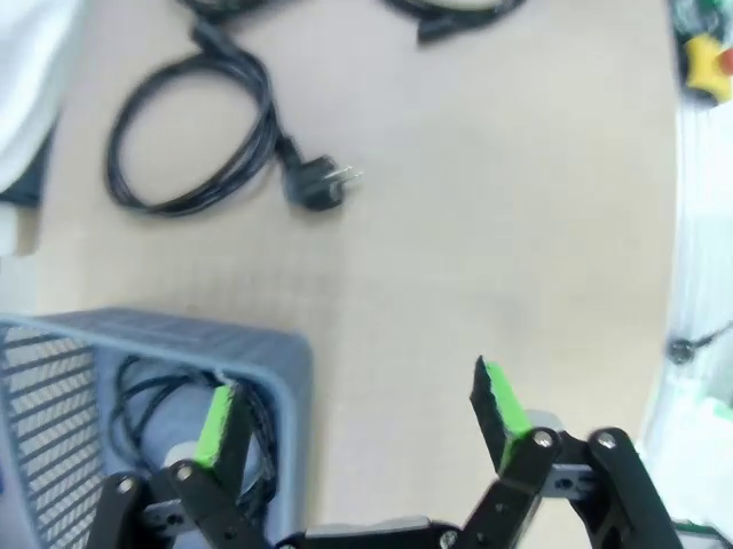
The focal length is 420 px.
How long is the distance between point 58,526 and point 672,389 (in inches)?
28.64

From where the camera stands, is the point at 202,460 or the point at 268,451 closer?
the point at 202,460

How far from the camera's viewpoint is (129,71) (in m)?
0.303

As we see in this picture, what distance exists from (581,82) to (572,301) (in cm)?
18.7

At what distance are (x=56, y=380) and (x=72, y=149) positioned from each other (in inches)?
8.35

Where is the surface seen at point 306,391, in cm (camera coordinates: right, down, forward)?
(-4.3, 7.8, 28.4)

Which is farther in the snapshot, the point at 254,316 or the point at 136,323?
the point at 254,316

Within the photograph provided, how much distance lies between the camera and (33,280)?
0.322m

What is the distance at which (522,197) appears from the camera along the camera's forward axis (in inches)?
11.95

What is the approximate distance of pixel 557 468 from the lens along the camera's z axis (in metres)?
0.091

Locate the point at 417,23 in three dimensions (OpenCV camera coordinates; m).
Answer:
(0.041, -0.211, 0.294)

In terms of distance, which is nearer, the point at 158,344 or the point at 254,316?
the point at 158,344

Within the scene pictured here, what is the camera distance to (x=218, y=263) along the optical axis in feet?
1.032

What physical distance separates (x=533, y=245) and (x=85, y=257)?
386 millimetres

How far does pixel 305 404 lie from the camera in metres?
0.272

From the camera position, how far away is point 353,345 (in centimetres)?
31.6

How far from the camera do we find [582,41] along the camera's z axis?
0.953ft

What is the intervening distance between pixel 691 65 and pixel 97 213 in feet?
2.403

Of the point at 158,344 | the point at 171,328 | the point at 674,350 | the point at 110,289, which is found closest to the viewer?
the point at 158,344

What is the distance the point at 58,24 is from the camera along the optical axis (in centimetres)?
25.8

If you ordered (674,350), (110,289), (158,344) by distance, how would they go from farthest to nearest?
(674,350) > (110,289) > (158,344)

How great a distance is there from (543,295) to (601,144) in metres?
0.139

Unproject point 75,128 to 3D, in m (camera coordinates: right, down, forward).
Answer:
(-0.278, -0.145, 0.308)
